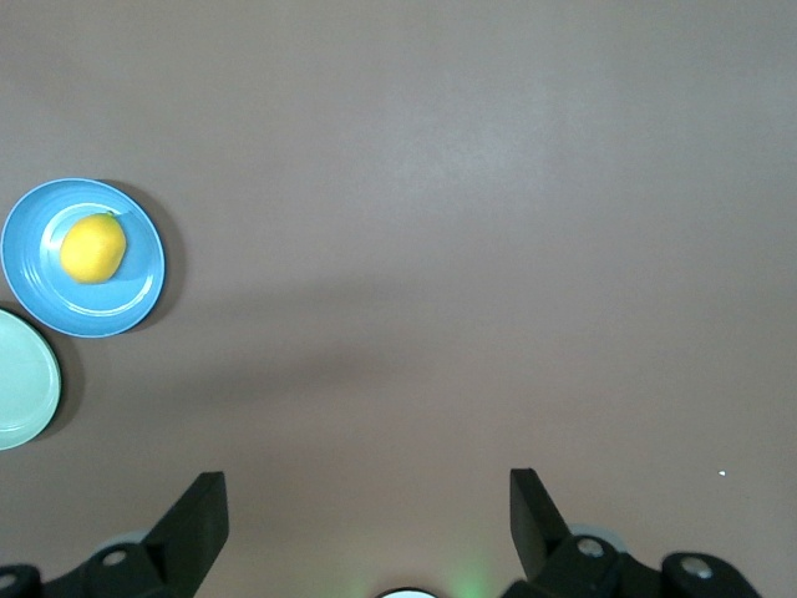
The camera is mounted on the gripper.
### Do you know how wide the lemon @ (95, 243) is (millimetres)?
about 80 mm

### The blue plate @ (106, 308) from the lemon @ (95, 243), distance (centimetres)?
about 10 cm

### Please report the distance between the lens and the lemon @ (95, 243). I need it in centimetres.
about 55 cm

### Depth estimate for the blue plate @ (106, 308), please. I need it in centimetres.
about 62 cm

